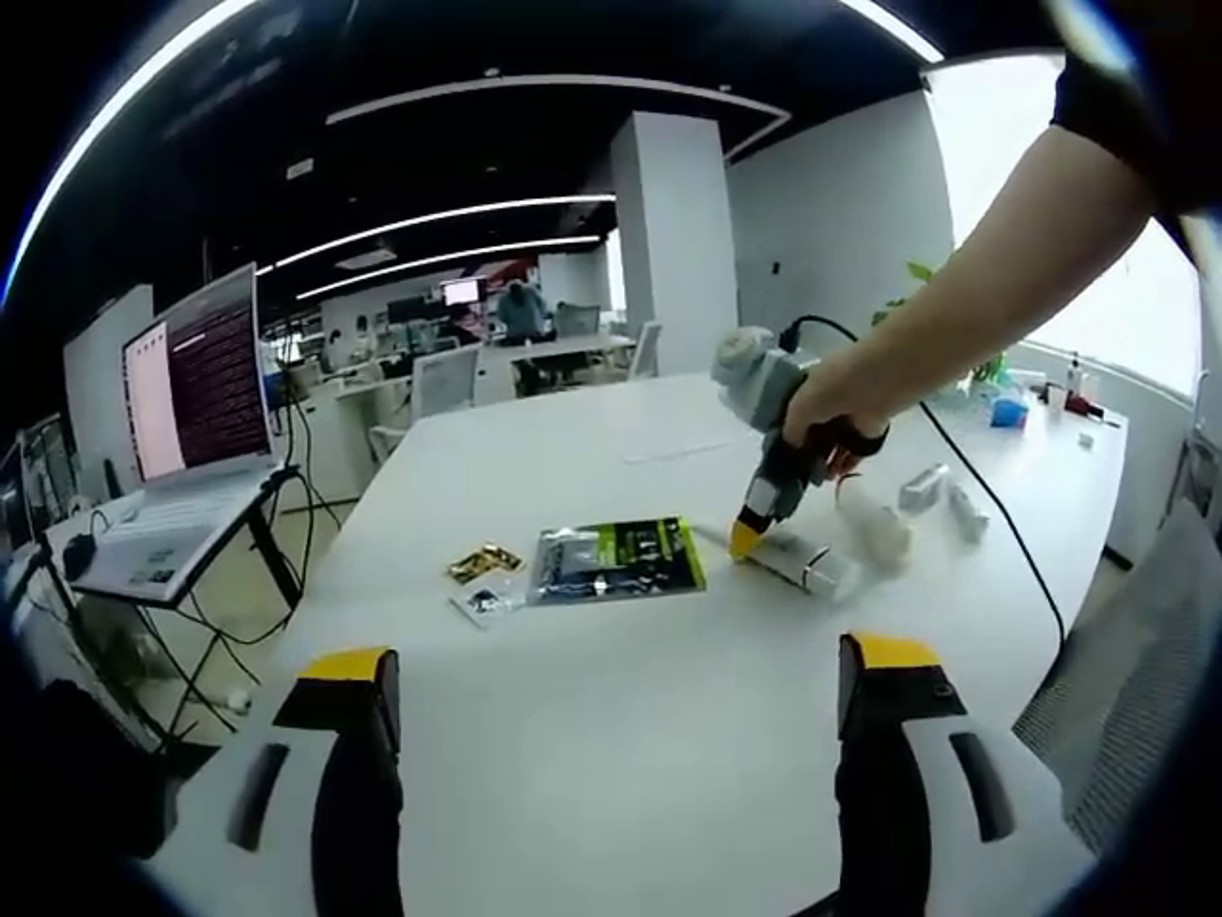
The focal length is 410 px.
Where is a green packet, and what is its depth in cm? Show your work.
Position in the image: (613, 558)
Endpoints: (534, 568), (696, 553)
Size in pixels = sqrt((696 - 534)^2 + (568 - 553)^2) = 163 px
Physical size ≈ 15.9 cm
Depth = focal length * physical size / size in pixels = 410 * 15.9 / 163 = 40.0 cm
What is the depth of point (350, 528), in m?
0.486
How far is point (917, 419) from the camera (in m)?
0.688
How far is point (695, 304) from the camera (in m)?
3.018
